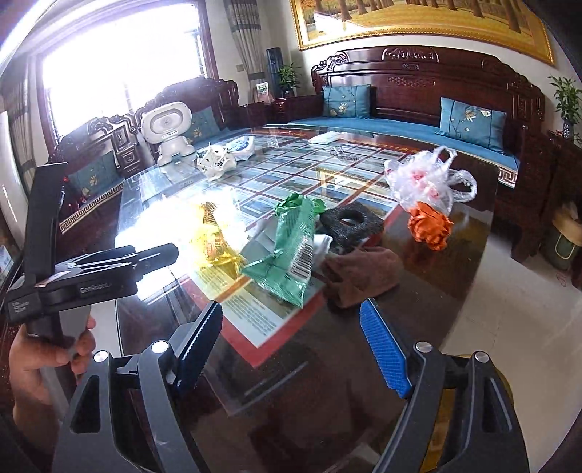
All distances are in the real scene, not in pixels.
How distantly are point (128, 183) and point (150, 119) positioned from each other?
0.327 m

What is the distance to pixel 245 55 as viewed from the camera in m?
1.823

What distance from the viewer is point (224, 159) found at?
55.1 centimetres

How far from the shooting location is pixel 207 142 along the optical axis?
1.664 m

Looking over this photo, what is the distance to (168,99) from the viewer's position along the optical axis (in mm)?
1576

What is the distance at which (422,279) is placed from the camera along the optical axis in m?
0.211

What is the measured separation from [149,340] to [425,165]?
43.8cm

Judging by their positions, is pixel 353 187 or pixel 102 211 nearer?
pixel 353 187

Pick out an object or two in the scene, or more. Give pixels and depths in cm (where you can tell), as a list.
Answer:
- black foam ring (350, 221)
- brown cloth (361, 272): 21.0 cm

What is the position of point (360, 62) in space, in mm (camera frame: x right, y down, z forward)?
(614, -1576, 1382)

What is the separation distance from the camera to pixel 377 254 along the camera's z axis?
0.229 metres

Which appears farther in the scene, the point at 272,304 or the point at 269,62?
the point at 269,62

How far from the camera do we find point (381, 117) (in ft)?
5.107

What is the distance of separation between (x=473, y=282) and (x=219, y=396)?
0.284 meters

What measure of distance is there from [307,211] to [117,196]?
5.471 ft

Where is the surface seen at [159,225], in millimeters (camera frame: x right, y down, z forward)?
(-268, -39, 404)

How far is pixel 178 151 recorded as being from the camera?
950mm

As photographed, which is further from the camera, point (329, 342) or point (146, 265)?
point (329, 342)
